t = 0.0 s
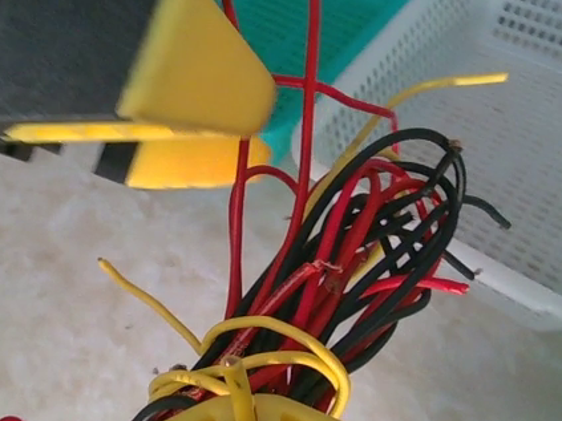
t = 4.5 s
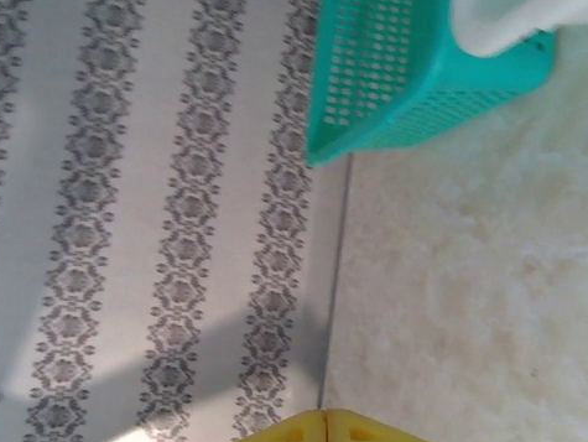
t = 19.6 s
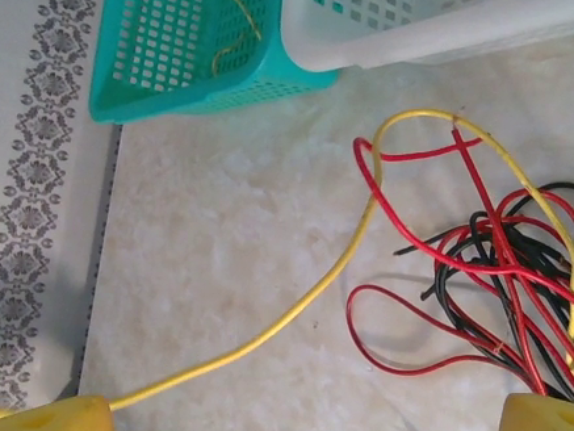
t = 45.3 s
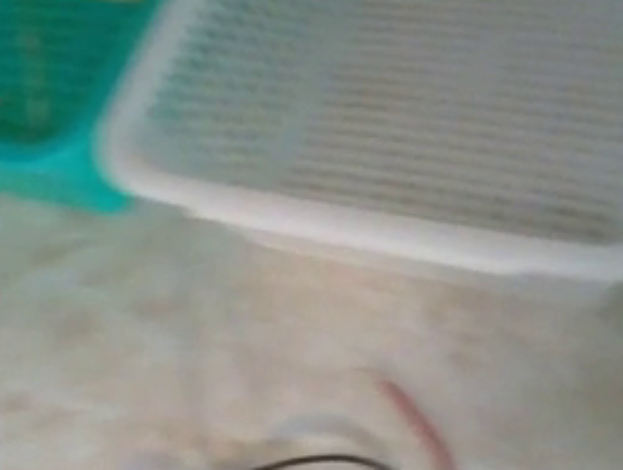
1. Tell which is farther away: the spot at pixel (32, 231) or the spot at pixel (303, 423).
The spot at pixel (32, 231).
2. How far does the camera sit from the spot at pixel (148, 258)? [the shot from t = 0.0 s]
45.9 cm.
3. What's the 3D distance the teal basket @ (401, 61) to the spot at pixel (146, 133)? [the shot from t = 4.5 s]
36.0 cm.
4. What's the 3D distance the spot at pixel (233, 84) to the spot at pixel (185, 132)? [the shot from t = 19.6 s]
24.5 cm.
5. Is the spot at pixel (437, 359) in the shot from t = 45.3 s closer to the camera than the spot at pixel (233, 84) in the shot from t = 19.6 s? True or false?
False.
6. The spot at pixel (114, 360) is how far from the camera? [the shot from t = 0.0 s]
40.8 cm.
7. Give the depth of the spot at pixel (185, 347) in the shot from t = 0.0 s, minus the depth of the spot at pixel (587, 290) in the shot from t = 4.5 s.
15.1 cm.
